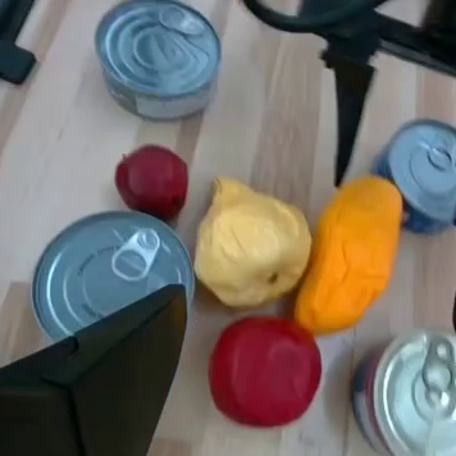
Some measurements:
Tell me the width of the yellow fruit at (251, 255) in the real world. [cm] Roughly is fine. 7
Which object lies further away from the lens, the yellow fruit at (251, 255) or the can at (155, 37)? can
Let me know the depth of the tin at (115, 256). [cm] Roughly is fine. 24
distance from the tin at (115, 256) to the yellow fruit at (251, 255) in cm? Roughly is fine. 8
